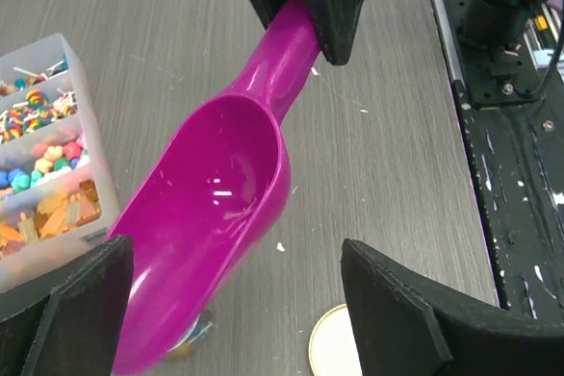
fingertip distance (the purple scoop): 48 millimeters
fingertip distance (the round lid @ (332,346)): 255 millimeters
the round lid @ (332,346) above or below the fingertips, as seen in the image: below
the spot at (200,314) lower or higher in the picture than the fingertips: lower
